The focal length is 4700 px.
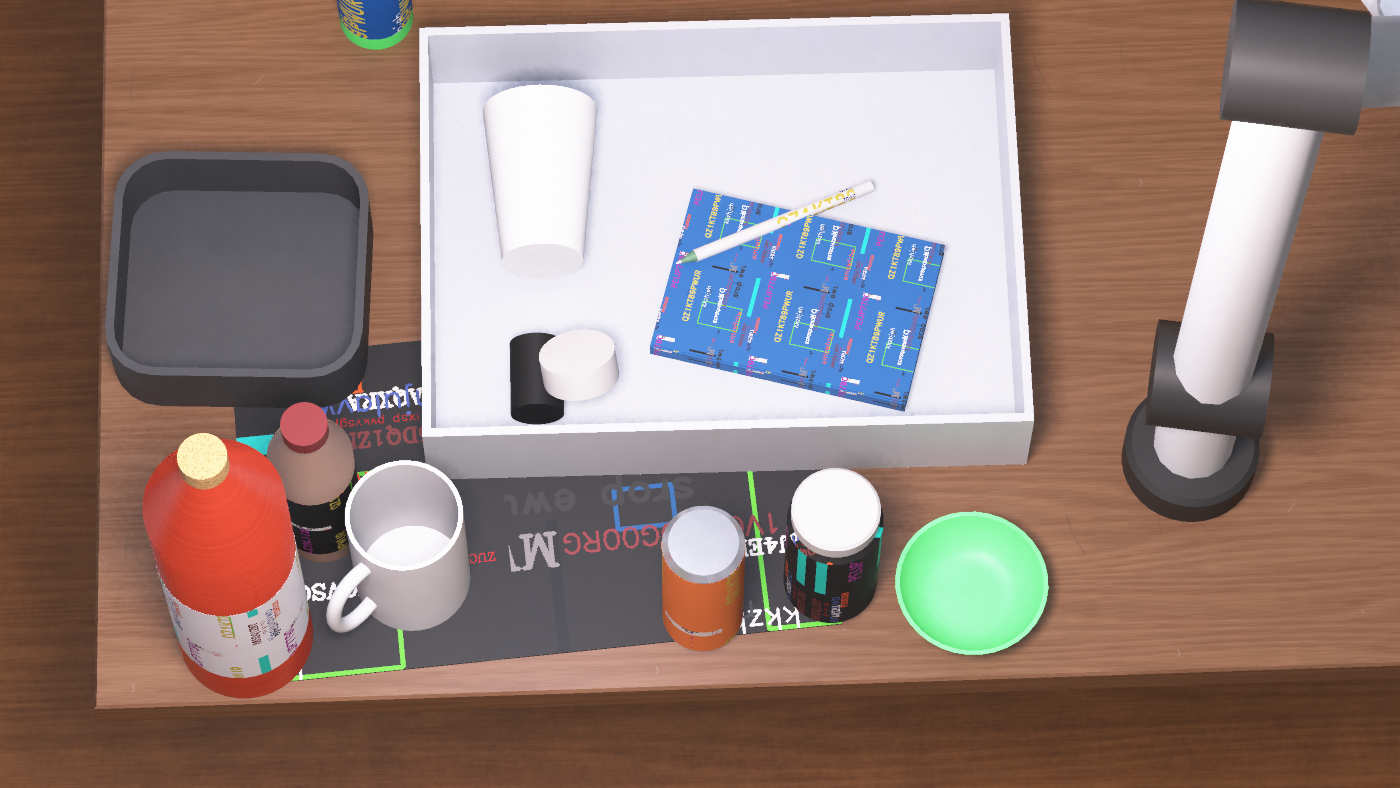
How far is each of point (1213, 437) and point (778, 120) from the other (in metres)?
0.405

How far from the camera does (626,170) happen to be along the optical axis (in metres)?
3.224

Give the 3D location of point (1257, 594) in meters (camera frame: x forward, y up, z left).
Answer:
(3.109, -0.133, -0.369)

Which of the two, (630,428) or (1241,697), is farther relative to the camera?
(1241,697)

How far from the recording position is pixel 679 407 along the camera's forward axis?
3.155 meters

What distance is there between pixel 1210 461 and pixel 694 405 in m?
0.349

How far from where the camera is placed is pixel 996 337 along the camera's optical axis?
3.176 meters

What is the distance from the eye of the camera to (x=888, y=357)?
3155mm

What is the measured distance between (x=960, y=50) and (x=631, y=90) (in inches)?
9.00

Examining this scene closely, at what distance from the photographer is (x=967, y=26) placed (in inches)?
125.77

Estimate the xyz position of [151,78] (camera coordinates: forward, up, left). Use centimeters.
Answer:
(325.5, 21.8, 38.0)

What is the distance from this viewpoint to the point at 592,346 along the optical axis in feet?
10.195

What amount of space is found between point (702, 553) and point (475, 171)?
388mm

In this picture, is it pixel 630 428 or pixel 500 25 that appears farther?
pixel 500 25

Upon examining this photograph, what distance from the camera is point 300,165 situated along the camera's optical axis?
10.425ft

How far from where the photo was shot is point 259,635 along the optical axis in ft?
9.771

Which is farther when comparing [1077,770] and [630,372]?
[1077,770]

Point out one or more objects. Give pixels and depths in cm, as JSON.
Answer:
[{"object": "bowl", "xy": [971, 583], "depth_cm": 310.7}, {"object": "can", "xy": [703, 578], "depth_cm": 296.9}]
